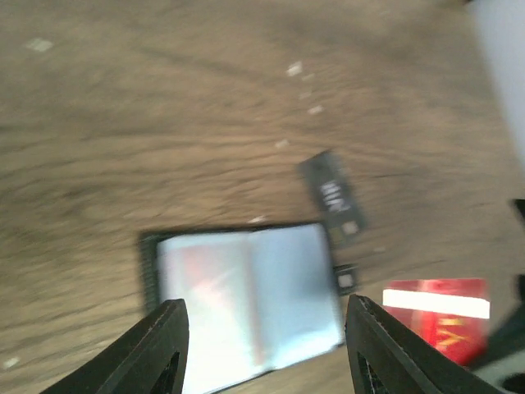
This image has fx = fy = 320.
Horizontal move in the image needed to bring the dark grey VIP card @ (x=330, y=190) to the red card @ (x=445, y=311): right.
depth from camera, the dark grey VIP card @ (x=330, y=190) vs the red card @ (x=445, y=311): farther
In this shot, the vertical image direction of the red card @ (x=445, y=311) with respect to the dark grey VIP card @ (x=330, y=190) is down.
